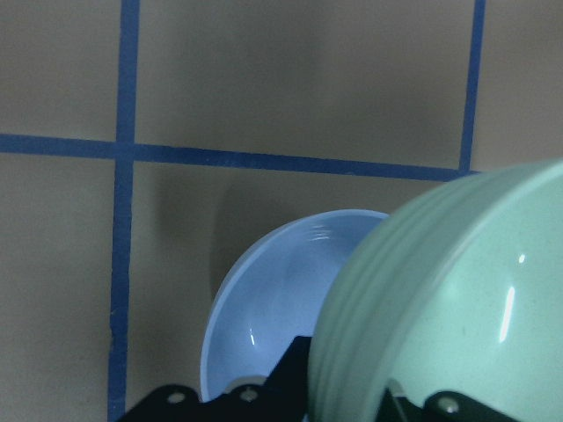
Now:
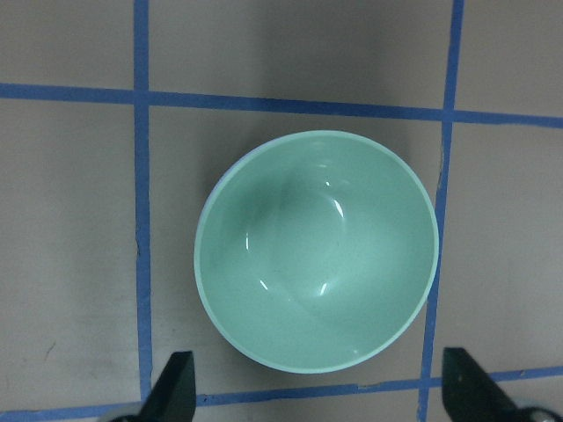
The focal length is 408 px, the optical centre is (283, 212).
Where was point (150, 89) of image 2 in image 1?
[136, 141]
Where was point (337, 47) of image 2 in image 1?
[353, 101]
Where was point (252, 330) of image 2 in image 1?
out of view
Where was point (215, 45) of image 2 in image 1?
[218, 92]
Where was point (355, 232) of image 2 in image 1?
hidden
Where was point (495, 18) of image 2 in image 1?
[510, 76]
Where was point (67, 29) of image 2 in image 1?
[31, 64]
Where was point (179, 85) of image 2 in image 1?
[171, 138]
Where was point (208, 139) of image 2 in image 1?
[205, 202]
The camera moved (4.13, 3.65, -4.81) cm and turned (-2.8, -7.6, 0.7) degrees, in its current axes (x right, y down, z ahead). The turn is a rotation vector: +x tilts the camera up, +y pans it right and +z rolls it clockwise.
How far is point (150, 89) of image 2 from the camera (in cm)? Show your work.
Match in image 1: (136, 141)
Lens distortion: small
Corrected for the turn = (136, 141) rotated by (2.8, 7.6, -0.7) degrees = (193, 125)
Parallax in x = 193 - 150 = 43 px
Pixels from centre = 193 - 283 = -90 px
Depth = (focal length × move right - pixels from centre × move ahead) / parallax = (408 × 4.13 - (-90) × (-4.81)) / 43 = (1685.04 - 432.9) / 43 = 1252.14 / 43 = 29.1 cm
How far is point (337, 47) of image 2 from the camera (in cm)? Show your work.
Match in image 1: (353, 101)
Lens distortion: small
Corrected for the turn = (353, 101) rotated by (2.8, 7.6, -0.7) degrees = (410, 74)
Parallax in x = 410 - 337 = 73 px
Pixels from centre = 410 - 283 = 127 px
Depth = (focal length × move right - pixels from centre × move ahead) / parallax = (408 × 4.13 - 127 × (-4.81)) / 73 = (1685.04 - (-610.87)) / 73 = 2295.91 / 73 = 31.5 cm
